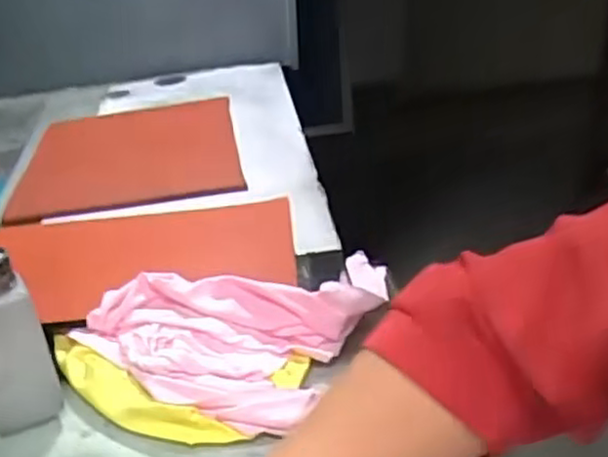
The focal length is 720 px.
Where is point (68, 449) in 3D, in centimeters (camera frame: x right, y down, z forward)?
(-16.2, 15.3, 46.4)

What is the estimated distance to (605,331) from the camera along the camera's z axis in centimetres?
28.5

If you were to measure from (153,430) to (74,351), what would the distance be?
0.116 metres

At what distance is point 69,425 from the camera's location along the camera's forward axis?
49.0 cm

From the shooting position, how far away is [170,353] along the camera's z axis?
51.2cm

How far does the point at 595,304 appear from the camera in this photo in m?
0.294

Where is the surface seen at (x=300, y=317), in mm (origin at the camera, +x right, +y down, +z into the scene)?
(-4, 71, 559)

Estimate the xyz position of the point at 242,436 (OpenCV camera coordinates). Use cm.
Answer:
(-4.1, 13.9, 46.5)

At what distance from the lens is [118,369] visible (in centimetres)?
52.3

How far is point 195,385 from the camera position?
481 mm

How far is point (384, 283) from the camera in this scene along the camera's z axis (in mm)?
681

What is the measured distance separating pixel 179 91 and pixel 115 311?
818 millimetres

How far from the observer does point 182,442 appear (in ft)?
1.528

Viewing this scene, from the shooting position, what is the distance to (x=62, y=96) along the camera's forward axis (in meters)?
1.380

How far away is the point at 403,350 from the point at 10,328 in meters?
0.271
